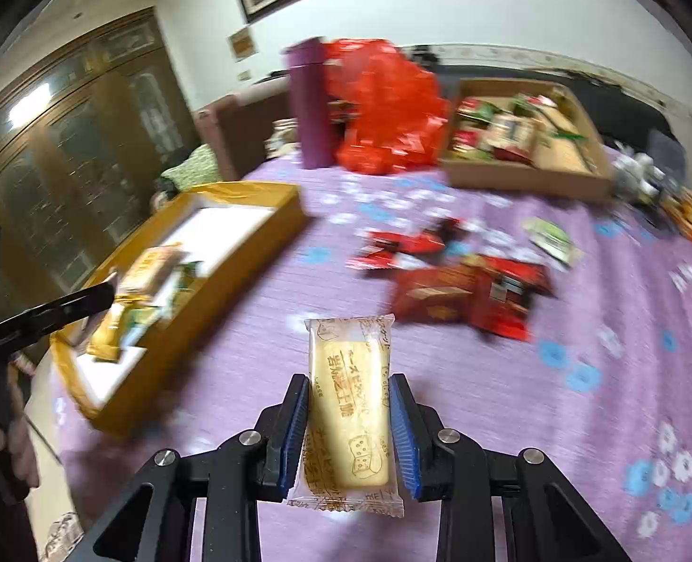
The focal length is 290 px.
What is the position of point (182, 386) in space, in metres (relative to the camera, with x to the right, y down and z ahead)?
(-0.131, 0.081, 0.194)

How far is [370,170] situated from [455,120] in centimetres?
15.5

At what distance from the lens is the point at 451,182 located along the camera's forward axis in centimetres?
30.6

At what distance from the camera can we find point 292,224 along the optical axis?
31.0 centimetres

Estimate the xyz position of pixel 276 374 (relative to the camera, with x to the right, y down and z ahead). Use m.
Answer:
(-0.048, 0.064, 0.189)

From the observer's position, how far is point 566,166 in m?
0.24

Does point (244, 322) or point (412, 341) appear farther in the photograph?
point (244, 322)

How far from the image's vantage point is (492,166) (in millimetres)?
261

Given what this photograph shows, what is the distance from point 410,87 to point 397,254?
25.1 centimetres

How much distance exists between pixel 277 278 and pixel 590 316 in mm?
266

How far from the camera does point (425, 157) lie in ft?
1.16

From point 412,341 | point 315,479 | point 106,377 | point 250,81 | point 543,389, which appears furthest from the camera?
point 250,81

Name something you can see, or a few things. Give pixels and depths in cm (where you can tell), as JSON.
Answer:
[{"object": "red plastic bag", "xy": [386, 106], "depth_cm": 34.0}, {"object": "pale yellow biscuit packet", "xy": [350, 408], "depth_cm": 10.8}, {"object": "cardboard box", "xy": [528, 176], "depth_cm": 24.8}, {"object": "green packet", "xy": [552, 235], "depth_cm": 20.5}, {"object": "purple flowered cloth", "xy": [599, 398]}, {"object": "purple bottle", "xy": [311, 106], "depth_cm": 38.0}]

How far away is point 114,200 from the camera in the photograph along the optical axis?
7.245ft

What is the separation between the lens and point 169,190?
1.87 m

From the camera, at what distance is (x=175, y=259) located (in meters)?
0.32

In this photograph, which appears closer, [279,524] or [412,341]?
[279,524]

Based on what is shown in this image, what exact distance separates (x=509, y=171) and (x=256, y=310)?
0.935 ft
